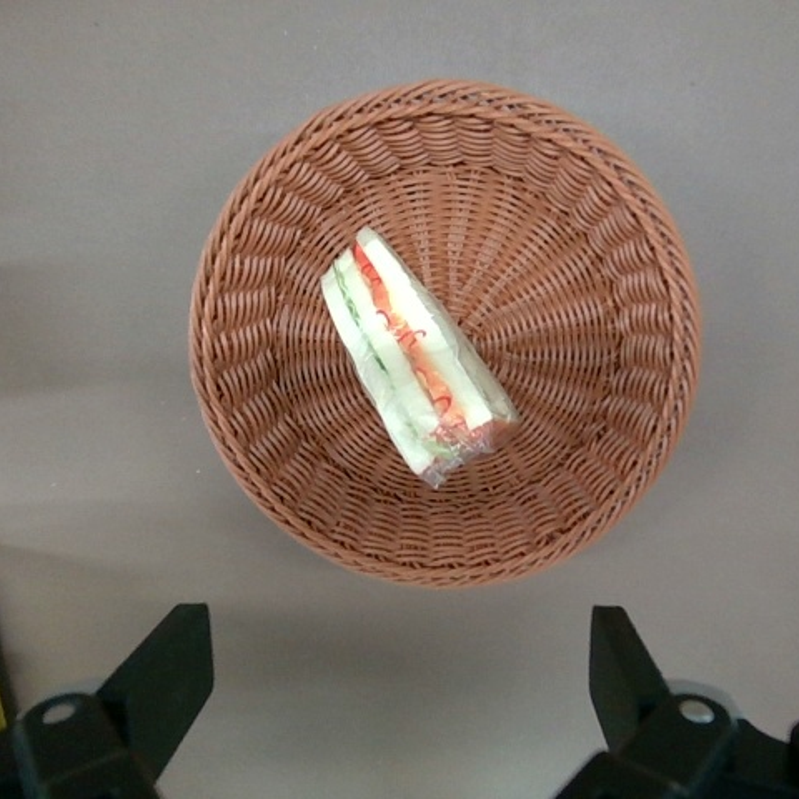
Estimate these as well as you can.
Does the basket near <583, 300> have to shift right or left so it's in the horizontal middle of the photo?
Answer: left
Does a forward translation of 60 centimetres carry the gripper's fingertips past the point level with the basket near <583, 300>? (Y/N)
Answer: Y
